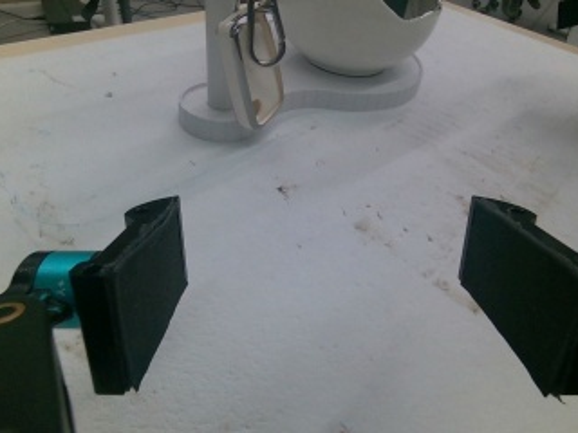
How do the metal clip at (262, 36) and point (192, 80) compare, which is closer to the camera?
the metal clip at (262, 36)
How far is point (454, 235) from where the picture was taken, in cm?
about 22.5 centimetres
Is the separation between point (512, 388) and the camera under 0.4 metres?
yep
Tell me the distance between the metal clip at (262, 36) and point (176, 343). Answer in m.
about 0.168 metres
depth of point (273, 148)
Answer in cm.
about 26.4 centimetres
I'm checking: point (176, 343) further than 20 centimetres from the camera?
nope
